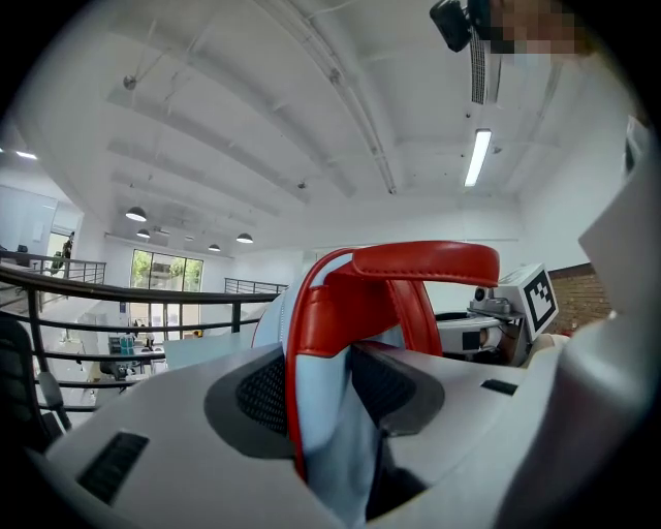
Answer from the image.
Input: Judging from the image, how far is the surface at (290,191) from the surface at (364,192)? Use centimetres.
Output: My estimate is 224.6 centimetres.
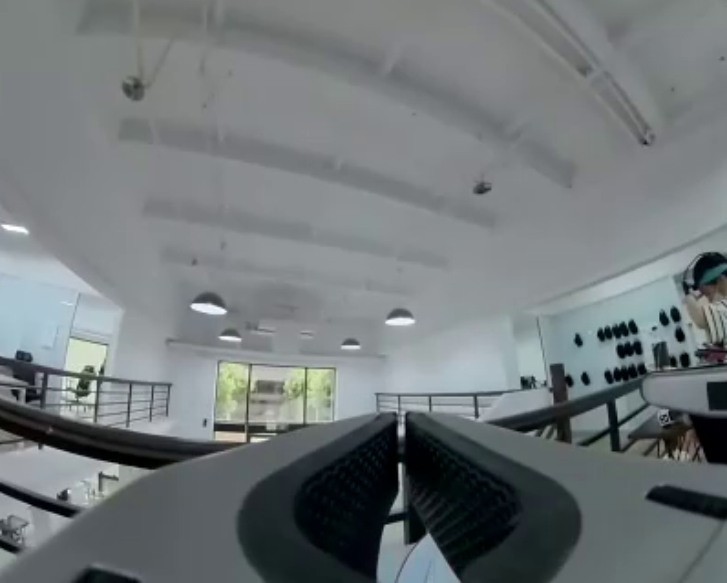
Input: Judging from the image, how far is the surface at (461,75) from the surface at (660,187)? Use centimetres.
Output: My estimate is 282.3 centimetres.
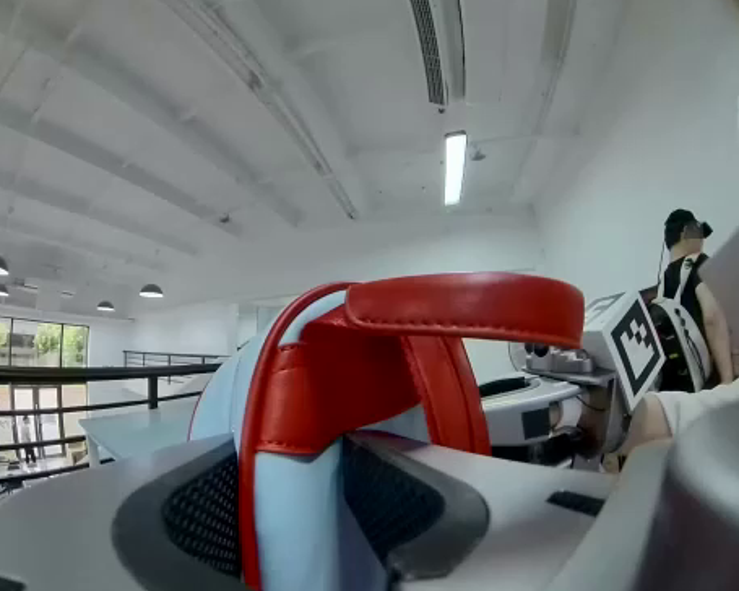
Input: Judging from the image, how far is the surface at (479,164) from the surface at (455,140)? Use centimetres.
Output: My estimate is 144.2 centimetres.
